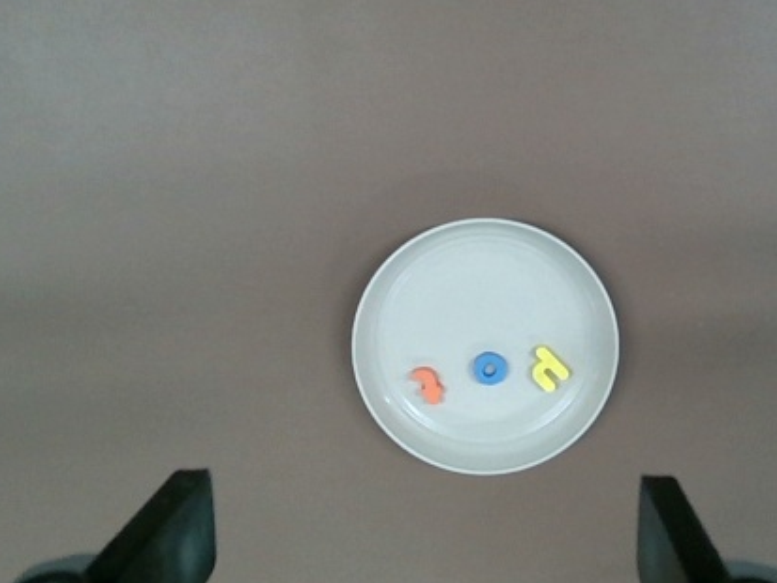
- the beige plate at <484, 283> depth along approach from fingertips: 39 cm.
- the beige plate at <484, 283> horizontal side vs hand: Right.
